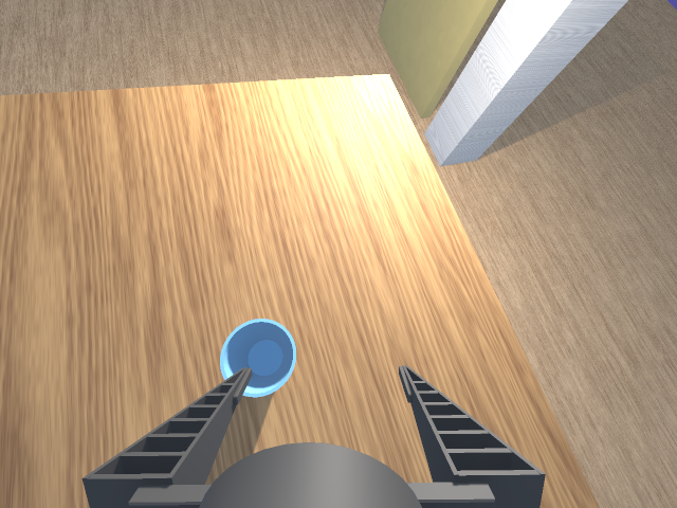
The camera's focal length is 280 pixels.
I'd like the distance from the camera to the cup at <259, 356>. roughly 342 millimetres
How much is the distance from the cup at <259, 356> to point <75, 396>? roughly 192 millimetres
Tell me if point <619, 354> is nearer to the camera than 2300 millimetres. yes
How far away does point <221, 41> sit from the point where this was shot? roughly 1538 millimetres
